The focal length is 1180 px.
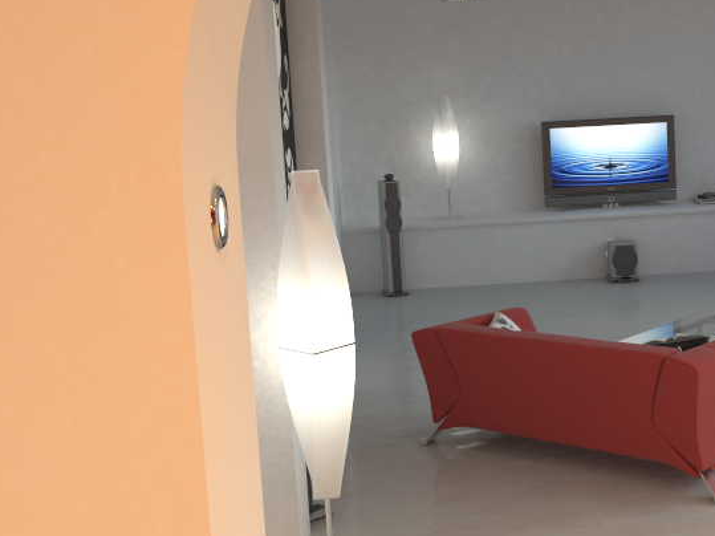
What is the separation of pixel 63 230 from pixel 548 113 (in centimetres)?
1067

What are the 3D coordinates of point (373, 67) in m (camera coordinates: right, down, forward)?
(0.16, -2.05, 11.98)

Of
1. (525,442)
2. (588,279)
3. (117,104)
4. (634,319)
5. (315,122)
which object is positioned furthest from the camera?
(588,279)

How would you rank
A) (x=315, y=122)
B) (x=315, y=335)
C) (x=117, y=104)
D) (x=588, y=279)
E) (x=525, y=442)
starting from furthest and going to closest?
(x=588, y=279)
(x=315, y=122)
(x=525, y=442)
(x=315, y=335)
(x=117, y=104)

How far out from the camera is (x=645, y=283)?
36.7ft

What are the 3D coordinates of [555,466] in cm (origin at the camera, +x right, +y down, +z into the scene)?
(107, 107, 635)

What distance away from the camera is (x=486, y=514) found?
577 centimetres

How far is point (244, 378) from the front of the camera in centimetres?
212

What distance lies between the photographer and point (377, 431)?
7.22 meters

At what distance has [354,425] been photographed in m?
7.39

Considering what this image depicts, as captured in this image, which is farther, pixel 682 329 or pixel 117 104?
pixel 682 329

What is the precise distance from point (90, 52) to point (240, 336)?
2.10 feet

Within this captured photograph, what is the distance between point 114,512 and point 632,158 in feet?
34.8

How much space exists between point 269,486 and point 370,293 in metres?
6.40

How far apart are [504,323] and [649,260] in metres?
5.27

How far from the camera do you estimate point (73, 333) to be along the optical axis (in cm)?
171

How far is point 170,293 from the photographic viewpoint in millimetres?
1693

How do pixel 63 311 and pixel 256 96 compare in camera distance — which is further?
pixel 256 96

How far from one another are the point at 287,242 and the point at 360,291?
691 centimetres

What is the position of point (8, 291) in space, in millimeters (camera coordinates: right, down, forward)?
(-483, 31, 1704)

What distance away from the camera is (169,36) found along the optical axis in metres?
1.63

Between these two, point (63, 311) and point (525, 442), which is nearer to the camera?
point (63, 311)

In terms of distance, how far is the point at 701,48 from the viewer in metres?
11.8
